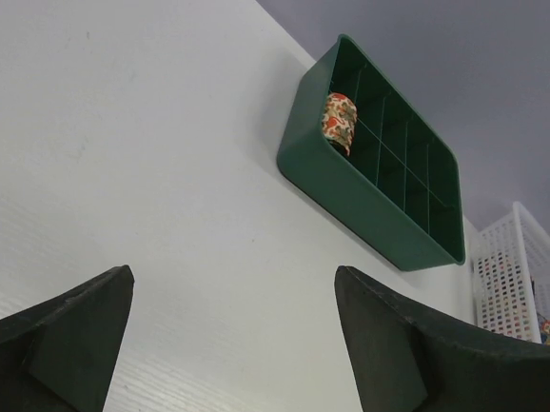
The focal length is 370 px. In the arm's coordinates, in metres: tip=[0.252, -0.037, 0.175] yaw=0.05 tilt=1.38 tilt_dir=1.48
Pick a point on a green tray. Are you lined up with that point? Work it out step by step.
Green tray: at (404, 216)
Going straight down, the gripper lands at: (103, 336)
Gap right in the picture ≈ 0.313 m
Gap up in the picture ≈ 0.163 m
Picture right, in the arm's axes = (cos(yaw), sin(yaw)) = (cos(0.05), sin(0.05)) = (0.999, 0.050)
Picture up, in the arm's axes = (-sin(yaw), cos(yaw)) = (-0.050, 0.999)
Move = gap right × picture right + gap up × picture up = 0.313 × (0.999, 0.050) + 0.163 × (-0.050, 0.999) = (0.305, 0.178) m
Goal = tip + move = (0.252, -0.037) + (0.305, 0.178) = (0.557, 0.141) m
Distance to move = √(0.305² + 0.178²) = 0.353 m
Lined up (within 0.02 m)? 0.353 ≥ 0.02, so no
